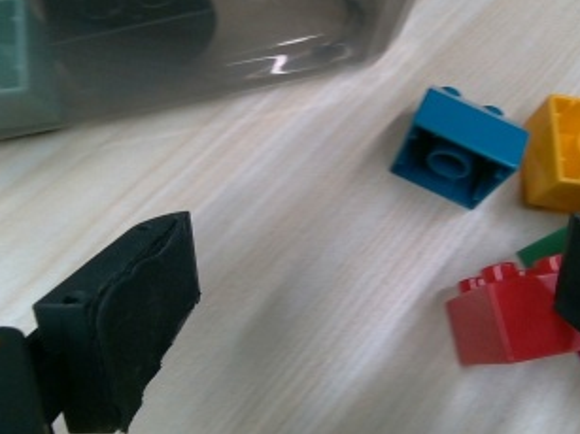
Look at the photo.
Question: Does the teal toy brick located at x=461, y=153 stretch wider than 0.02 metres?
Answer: yep

